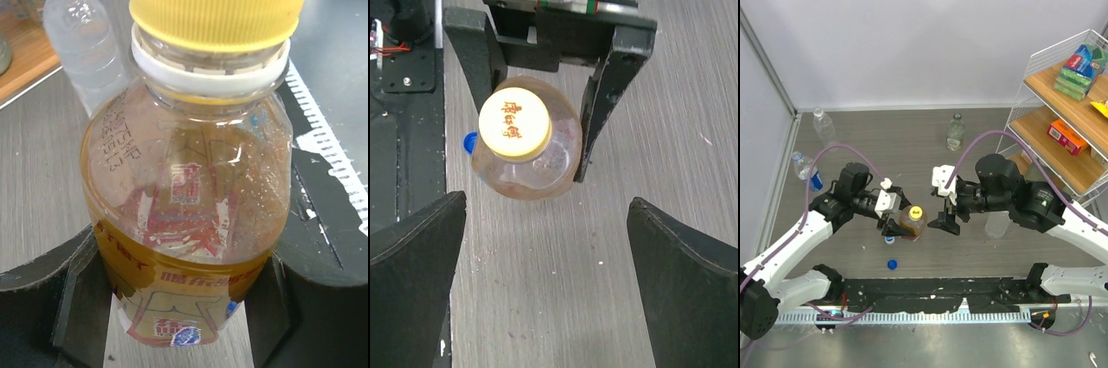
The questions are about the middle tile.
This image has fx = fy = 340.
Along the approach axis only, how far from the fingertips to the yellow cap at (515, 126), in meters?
0.018

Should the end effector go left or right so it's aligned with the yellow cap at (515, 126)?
left

